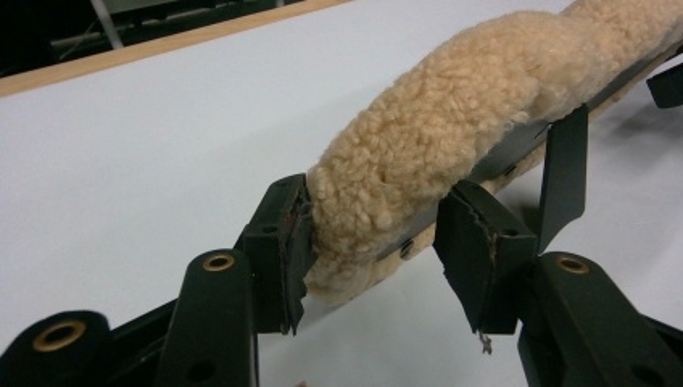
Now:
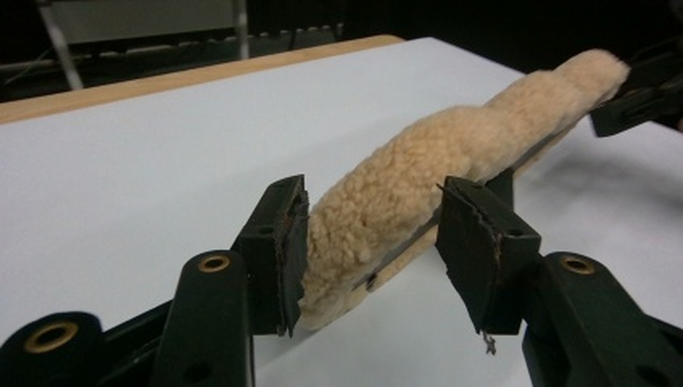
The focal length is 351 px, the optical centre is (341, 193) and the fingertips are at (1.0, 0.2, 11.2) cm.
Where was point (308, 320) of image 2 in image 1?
[323, 297]
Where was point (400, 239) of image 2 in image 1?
[432, 197]
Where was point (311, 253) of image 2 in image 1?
[318, 219]
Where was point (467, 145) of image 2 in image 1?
[534, 61]
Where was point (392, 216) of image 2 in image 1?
[421, 166]
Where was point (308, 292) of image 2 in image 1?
[316, 266]
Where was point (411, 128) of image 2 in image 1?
[450, 42]
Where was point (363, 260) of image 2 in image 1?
[382, 226]
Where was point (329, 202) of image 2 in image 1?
[336, 150]
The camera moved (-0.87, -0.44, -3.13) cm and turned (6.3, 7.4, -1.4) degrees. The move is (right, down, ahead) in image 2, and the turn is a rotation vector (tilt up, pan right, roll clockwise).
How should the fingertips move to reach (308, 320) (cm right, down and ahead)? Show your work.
Match in image 1: (323, 297)
Lens distortion: small
Corrected for the turn = (323, 297) rotated by (-6.3, -7.4, 1.4) degrees = (272, 342)
Parallax in x = 272 - 308 = -36 px
Pixels from centre = 272 - 341 = -69 px
Depth = (focal length × move right - pixels from centre × move ahead) / parallax = (351 × (-0.87) - (-69) × (-3.13)) / (-36) = (-305.37 - 215.97) / (-36) = -521.34 / (-36) = 14.5 cm
Right of the camera = (x - centre x) × depth / focal length = (308 - 341) × 14.5 / 351 = -1.4 cm
Down from the camera = (y - centre y) × depth / focal length = (320 - 193) × 14.5 / 351 = 5.2 cm
Offset = (right, down, depth) - fingertips = (-1.4, 5.2, 14.5) - (1.0, 0.2, 11.2) = (-2.4, 5.0, 3.3) cm
Between the fingers? no
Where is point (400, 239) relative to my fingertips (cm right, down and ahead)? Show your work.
Match in image 1: (432, 197)
Lens distortion: small
Corrected for the turn = (432, 197) rotated by (-6.3, -7.4, 1.4) degrees = (385, 237)
Parallax in x = 385 - 400 = -15 px
Pixels from centre = 385 - 341 = 44 px
Depth = (focal length × move right - pixels from centre × move ahead) / parallax = (351 × (-0.87) - 44 × (-3.13)) / (-15) = (-305.37 - (-137.72)) / (-15) = -167.65 / (-15) = 11.2 cm
Right of the camera = (x - centre x) × depth / focal length = (400 - 341) × 11.2 / 351 = 1.9 cm
Down from the camera = (y - centre y) × depth / focal length = (239 - 193) × 11.2 / 351 = 1.5 cm
Offset = (right, down, depth) - fingertips = (1.9, 1.5, 11.2) - (1.0, 0.2, 11.2) = (0.9, 1.3, 0.0) cm
Between the fingers? maybe
